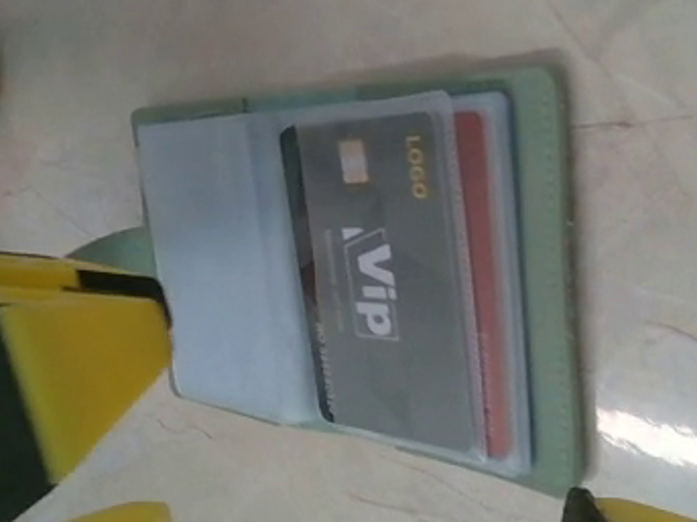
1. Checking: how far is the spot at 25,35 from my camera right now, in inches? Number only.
13
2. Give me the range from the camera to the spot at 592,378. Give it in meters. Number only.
0.19
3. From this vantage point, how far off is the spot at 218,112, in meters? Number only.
0.25
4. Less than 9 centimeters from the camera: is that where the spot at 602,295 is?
No
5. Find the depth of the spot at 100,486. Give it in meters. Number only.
0.36
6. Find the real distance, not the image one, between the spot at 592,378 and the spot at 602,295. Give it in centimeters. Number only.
2
